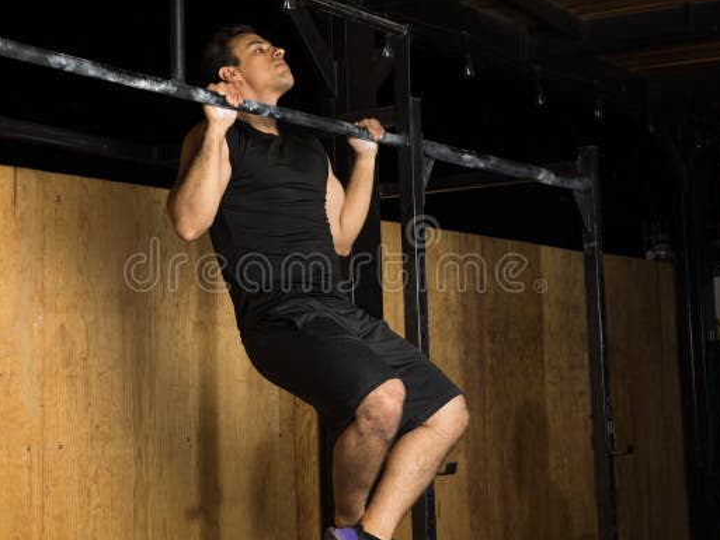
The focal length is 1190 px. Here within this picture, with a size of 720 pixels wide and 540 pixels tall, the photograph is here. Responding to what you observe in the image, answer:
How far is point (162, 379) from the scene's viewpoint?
3.51m

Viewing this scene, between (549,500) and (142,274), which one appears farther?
(549,500)

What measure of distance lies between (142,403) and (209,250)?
0.58 m

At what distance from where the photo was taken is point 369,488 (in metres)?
2.93

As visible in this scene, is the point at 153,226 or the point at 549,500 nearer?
the point at 153,226

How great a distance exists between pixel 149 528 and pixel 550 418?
271cm

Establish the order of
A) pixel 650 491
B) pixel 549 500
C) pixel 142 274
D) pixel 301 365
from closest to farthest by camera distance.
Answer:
pixel 301 365 < pixel 142 274 < pixel 549 500 < pixel 650 491

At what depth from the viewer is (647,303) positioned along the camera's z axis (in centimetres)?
684

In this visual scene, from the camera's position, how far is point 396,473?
114 inches

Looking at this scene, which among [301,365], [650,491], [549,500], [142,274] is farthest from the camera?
[650,491]

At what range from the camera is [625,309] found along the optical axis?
654 cm

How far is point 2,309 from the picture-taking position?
3048 millimetres

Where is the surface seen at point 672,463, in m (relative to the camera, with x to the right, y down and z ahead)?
(1.83, 1.13, 6.99)

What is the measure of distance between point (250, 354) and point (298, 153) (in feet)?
1.95

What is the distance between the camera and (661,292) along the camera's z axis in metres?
7.04

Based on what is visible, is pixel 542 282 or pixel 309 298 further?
pixel 542 282

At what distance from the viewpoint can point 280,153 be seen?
3216 millimetres

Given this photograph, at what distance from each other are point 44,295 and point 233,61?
820 mm

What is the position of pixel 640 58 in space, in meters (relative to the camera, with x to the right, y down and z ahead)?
(1.43, -1.08, 6.08)

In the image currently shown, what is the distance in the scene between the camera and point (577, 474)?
5.90 metres

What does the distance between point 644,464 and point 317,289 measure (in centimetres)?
405

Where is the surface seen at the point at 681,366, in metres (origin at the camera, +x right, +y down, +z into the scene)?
(1.91, 0.58, 7.12)

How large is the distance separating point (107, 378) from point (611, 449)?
1715 mm
